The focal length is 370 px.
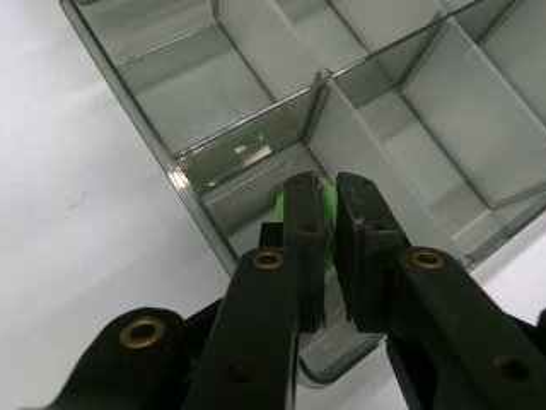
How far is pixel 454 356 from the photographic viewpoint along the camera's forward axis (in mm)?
49

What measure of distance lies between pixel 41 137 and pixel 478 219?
0.163m

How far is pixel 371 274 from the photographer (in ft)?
0.250

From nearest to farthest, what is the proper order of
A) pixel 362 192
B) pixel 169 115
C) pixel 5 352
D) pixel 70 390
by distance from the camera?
pixel 70 390 < pixel 362 192 < pixel 5 352 < pixel 169 115

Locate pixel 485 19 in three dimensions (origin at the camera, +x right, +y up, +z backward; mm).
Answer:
(82, 72, -136)

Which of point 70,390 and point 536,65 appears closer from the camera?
point 70,390

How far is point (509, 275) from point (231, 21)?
0.143 meters

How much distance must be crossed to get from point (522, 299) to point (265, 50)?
0.131m

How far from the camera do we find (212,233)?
0.289ft

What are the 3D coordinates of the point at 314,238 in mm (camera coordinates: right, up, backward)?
(9, -7, -74)

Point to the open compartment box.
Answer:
[420, 128]

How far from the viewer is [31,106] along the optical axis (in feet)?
0.450

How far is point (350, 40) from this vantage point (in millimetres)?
156

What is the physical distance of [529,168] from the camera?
113mm

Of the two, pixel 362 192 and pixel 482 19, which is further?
pixel 482 19

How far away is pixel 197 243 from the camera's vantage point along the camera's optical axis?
12.8 centimetres

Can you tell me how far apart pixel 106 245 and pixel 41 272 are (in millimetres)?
20

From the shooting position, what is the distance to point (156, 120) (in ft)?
0.454
